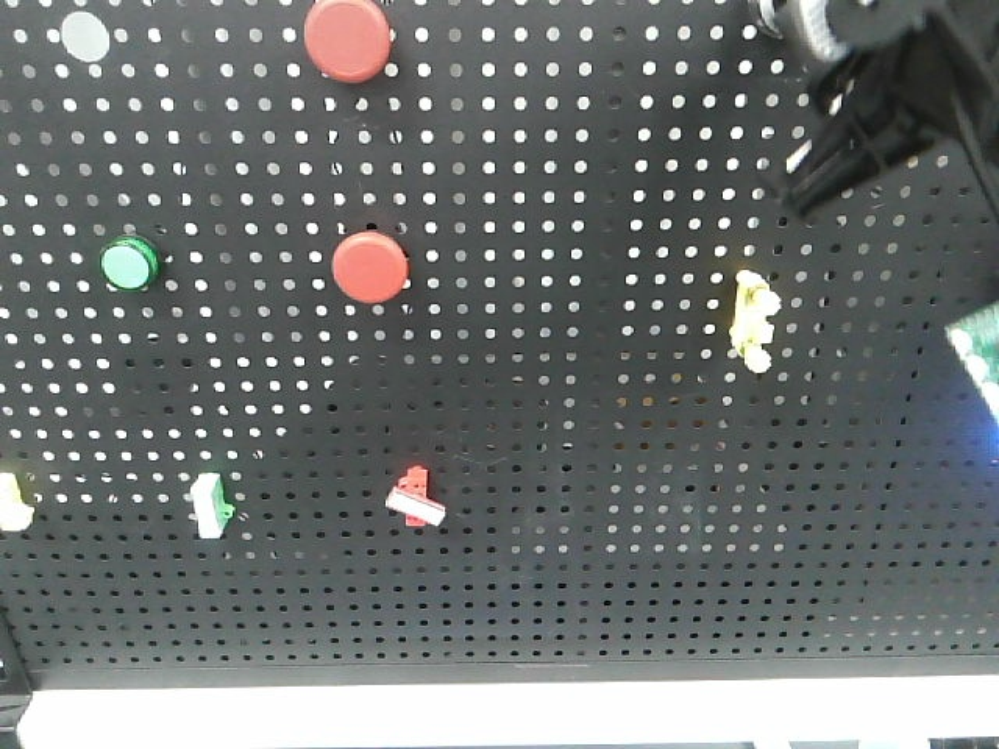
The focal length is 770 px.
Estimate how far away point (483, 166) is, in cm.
39.7
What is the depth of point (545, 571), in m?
0.52
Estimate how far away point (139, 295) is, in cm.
42.7
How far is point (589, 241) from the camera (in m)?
0.42
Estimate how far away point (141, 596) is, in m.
0.52
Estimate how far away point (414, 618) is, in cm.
53.4
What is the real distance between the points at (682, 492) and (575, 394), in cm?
10.0
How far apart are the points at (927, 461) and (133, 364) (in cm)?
49.0
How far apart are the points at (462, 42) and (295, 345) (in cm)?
18.7
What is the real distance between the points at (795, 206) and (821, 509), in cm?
26.8
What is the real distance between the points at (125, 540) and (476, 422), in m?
0.24
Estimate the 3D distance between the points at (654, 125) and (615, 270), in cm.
7.9
